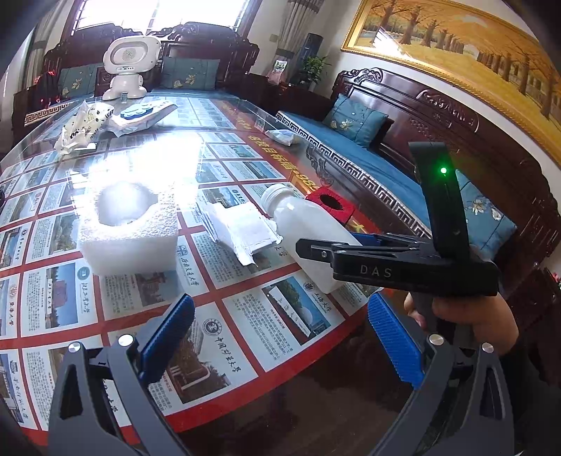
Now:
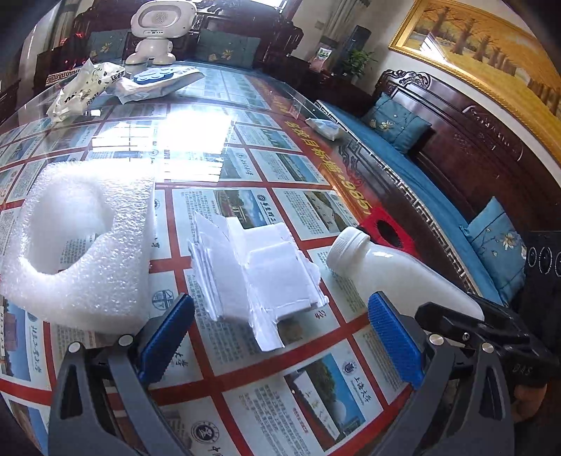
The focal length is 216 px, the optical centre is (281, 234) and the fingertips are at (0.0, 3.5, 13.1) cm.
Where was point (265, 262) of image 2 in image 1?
[240, 222]
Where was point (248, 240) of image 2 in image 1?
[228, 214]
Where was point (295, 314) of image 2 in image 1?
[263, 250]
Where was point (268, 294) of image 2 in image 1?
[244, 239]
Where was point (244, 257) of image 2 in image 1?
[227, 222]
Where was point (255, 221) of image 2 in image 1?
[232, 204]
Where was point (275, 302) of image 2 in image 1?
[249, 243]
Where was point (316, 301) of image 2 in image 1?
[275, 240]
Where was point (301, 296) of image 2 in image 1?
[265, 238]
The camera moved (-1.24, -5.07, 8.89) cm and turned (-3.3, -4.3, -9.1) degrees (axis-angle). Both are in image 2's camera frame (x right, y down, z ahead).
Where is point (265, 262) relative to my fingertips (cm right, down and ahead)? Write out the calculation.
Same point in image 1: (240, 222)
Lens distortion: small
Corrected for the turn = (240, 222) rotated by (3.3, 4.3, 9.1) degrees = (260, 205)
Parallax in y = 205 - 262 = -57 px
Pixels from centre = 205 - 234 = -29 px
Depth = (focal length · move down - pixels from centre · move ahead) / parallax = (216 · (-5.07) - (-29) · 8.89) / (-57) = (-1095.12 - (-257.81)) / (-57) = -837.31 / (-57) = 14.7 cm
Right of the camera = (x - centre x) · depth / focal length = (265 - 281) · 14.7 / 216 = -1.1 cm
Down from the camera = (y - centre y) · depth / focal length = (262 - 234) · 14.7 / 216 = 1.9 cm
From the fingertips = (right, down, depth) - fingertips = (-1.1, 1.9, 14.7) - (0.0, 3.5, 13.1) = (-1.1, -1.6, 1.6) cm
Would closing now pinch that exact spot? no
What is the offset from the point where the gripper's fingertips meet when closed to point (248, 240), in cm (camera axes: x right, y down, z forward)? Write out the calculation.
Same point in image 1: (228, 214)
Lens distortion: small
Corrected for the turn = (228, 214) rotated by (3.3, 4.3, 9.1) degrees = (249, 195)
Parallax in y = 195 - 240 = -45 px
Pixels from centre = 195 - 234 = -39 px
Depth = (focal length · move down - pixels from centre · move ahead) / parallax = (216 · (-5.07) - (-39) · 8.89) / (-45) = (-1095.12 - (-346.71)) / (-45) = -748.41 / (-45) = 16.6 cm
Right of the camera = (x - centre x) · depth / focal length = (248 - 281) · 16.6 / 216 = -2.5 cm
Down from the camera = (y - centre y) · depth / focal length = (240 - 234) · 16.6 / 216 = 0.5 cm
From the fingertips = (right, down, depth) - fingertips = (-2.5, 0.5, 16.6) - (0.0, 3.5, 13.1) = (-2.5, -3.0, 3.5) cm
Would closing now pinch that exact spot? no
